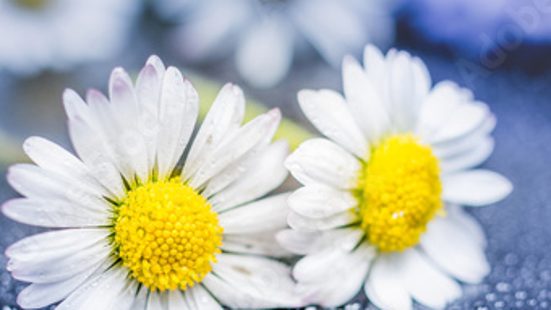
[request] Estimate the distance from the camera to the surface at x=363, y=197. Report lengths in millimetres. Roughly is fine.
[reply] Approx. 88 millimeters
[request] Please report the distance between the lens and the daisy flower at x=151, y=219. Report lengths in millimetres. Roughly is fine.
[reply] Approx. 83 millimeters
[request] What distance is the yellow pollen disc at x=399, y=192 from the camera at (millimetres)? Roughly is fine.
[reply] Approx. 88 millimeters
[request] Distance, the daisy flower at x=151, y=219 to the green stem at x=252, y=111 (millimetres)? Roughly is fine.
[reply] Approx. 16 millimeters
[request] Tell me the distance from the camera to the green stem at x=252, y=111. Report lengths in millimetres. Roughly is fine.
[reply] Approx. 95 millimeters
